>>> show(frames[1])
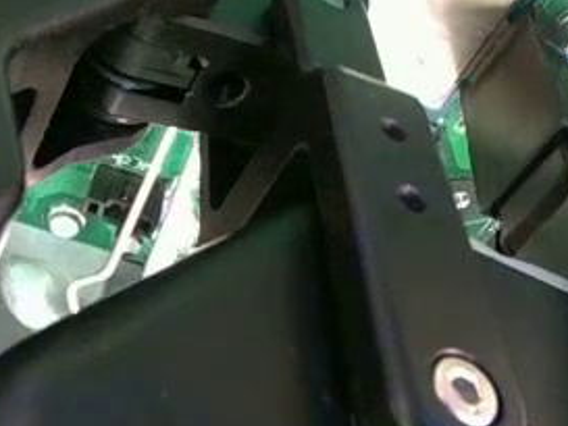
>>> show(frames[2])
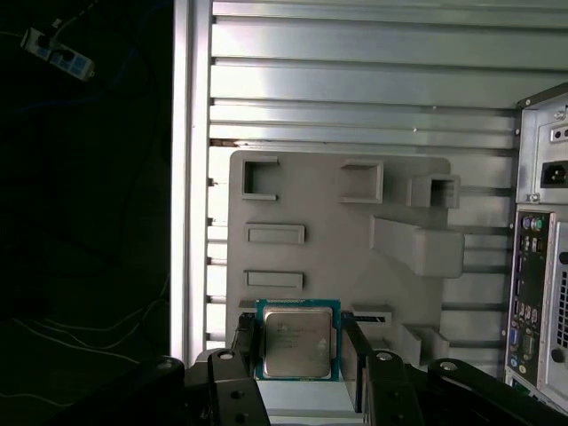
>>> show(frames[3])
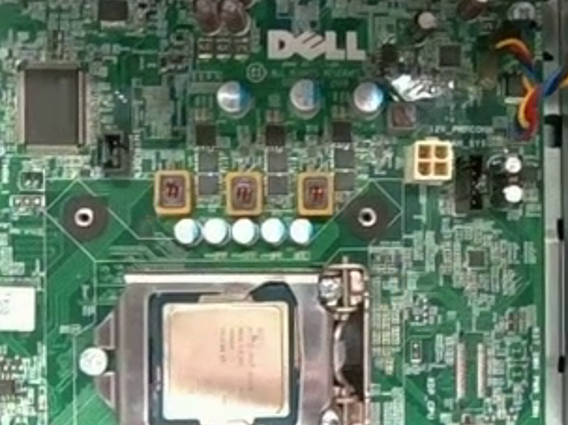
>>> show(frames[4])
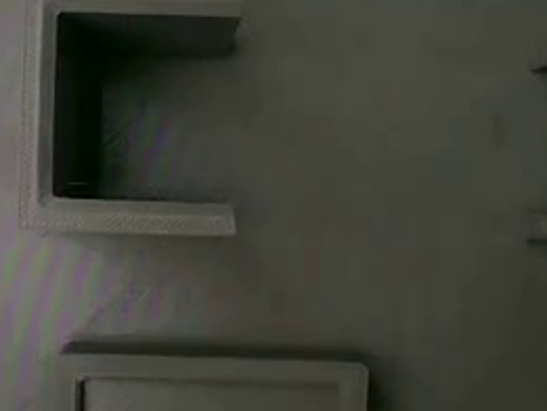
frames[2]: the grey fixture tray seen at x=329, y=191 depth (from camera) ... 13.6in.
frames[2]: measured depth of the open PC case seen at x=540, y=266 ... 12.2in.
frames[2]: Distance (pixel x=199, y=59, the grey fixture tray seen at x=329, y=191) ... 7.2in.
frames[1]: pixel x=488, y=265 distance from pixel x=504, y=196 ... 2.0in.
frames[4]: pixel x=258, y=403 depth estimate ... 6.2in.
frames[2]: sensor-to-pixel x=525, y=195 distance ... 13.4in.
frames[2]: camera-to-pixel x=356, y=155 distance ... 13.7in.
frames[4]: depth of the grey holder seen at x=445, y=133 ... 6.7in.
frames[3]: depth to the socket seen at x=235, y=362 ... 7.5in.
